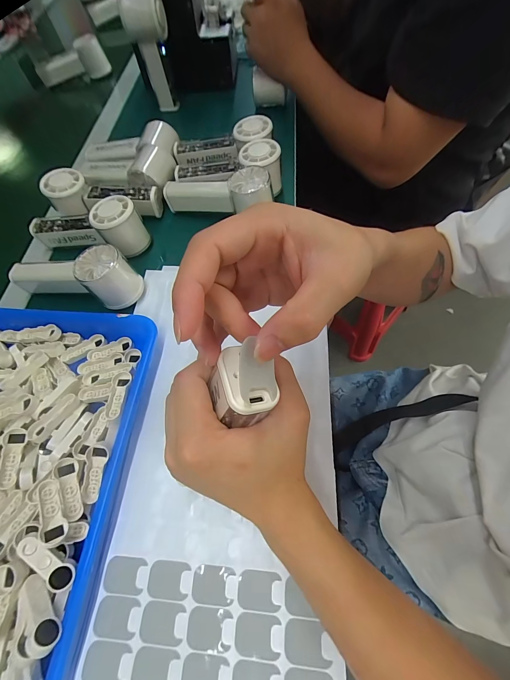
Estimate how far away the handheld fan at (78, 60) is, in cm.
64.2
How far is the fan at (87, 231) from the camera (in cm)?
39.2
